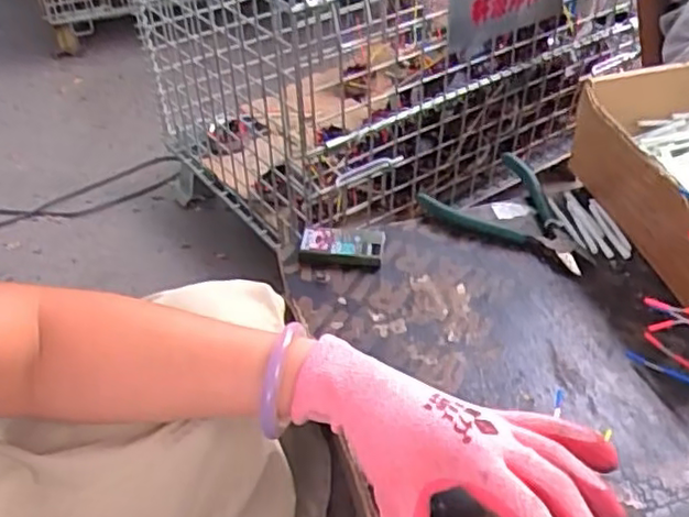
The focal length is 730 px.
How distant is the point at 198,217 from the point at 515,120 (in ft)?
2.282

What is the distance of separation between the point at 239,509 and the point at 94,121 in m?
1.653

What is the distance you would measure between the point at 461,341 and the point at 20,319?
0.958ft

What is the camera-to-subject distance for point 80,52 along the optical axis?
2.110 meters

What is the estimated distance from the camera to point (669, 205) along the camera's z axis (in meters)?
0.526

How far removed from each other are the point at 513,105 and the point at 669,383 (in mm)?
867

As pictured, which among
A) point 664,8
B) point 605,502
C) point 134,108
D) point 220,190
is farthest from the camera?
point 134,108

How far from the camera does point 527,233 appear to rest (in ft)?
1.971

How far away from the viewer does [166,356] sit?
0.424 meters

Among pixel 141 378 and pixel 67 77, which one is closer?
pixel 141 378

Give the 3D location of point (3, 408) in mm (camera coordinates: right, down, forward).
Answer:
(-198, 88, 425)

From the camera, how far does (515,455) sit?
0.377m

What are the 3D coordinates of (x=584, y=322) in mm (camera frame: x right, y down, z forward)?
(177, 47, 537)

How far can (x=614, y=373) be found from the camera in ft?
1.643

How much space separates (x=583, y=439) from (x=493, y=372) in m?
0.104

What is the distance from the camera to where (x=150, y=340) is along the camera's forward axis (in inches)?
16.70

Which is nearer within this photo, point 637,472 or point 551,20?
point 637,472

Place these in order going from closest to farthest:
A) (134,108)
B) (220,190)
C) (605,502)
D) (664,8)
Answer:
1. (605,502)
2. (664,8)
3. (220,190)
4. (134,108)

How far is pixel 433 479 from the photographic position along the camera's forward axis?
380mm

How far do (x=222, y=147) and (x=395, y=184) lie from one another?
375 mm

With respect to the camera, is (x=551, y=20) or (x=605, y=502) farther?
(x=551, y=20)

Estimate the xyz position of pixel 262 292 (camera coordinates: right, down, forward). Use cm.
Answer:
(-6.0, 2.5, 53.3)

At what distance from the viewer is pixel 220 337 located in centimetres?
43.4
